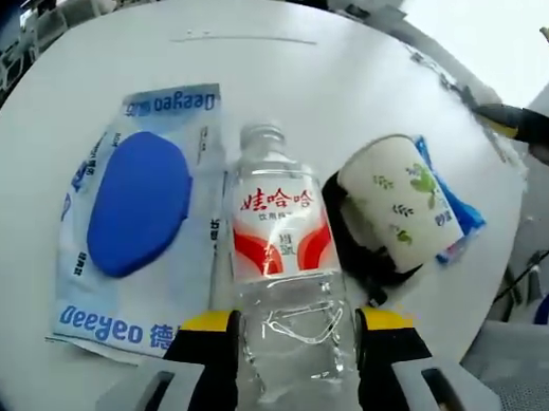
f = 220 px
Work out how far the point at (x=413, y=332) is from the camera's viewpoint. Tell me briefly.

Approximately 69 mm.

Work out how far the point at (x=458, y=339) is from the camera's viewpoint. Tell me briefly.

Approximately 138 mm.

Work out how far the point at (x=279, y=178) is from the camera's viewpoint. Tell me briefly.

Approximately 109 mm.

Work out how far the point at (x=248, y=179) is from the camera's viewpoint. Tell me briefly.

Approximately 109 mm.

